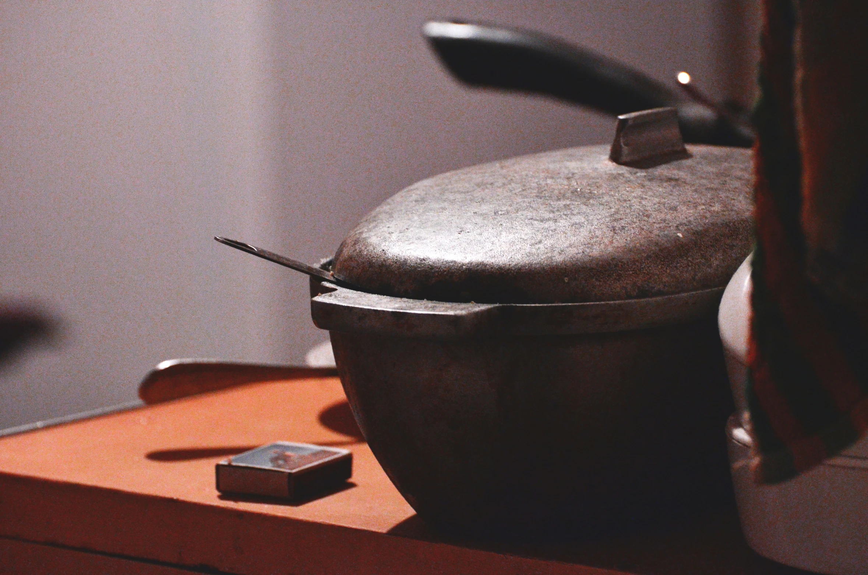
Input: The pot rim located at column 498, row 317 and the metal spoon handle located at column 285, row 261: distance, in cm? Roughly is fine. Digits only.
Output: 11
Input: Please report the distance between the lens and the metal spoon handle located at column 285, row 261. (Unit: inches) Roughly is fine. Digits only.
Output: 26
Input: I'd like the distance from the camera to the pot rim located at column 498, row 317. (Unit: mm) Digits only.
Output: 624
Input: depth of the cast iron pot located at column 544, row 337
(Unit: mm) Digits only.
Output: 632
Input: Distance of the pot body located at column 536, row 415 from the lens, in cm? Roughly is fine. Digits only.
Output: 64
